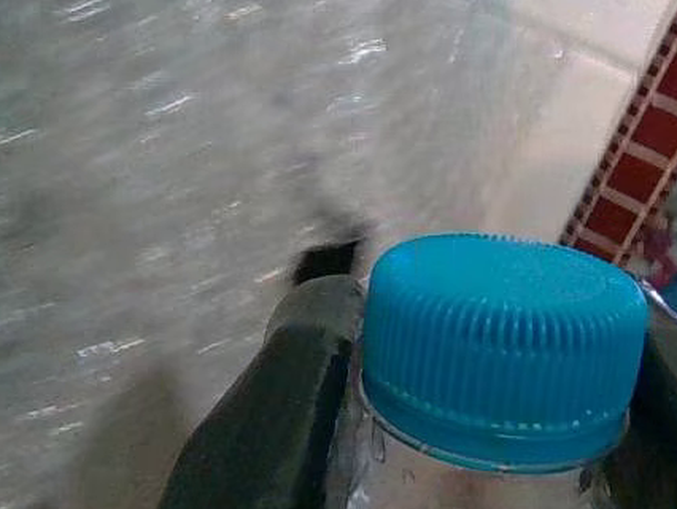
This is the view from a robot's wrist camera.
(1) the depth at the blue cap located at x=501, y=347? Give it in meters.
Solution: around 0.059 m
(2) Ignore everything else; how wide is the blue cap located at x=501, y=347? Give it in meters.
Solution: around 0.029 m
